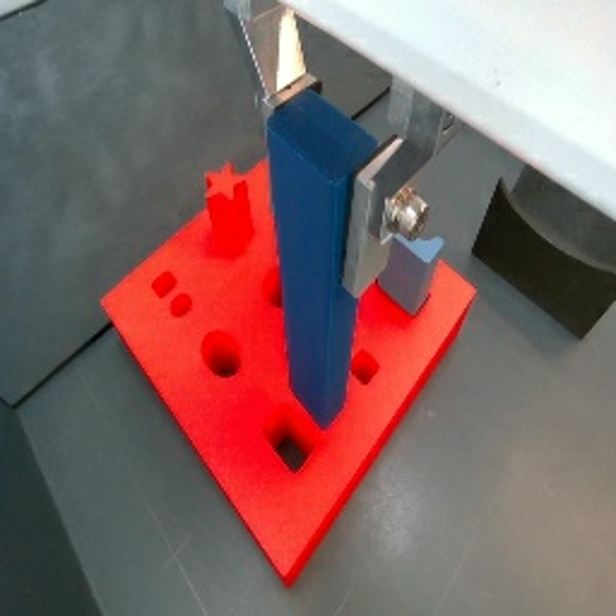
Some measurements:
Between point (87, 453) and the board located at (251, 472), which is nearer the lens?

the board located at (251, 472)

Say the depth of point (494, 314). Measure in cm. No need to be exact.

37 cm

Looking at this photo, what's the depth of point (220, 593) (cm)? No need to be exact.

27 cm

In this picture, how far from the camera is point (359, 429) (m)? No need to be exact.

0.27 m

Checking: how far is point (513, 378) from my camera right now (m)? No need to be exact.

0.34 m

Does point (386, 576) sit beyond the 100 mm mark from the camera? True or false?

true

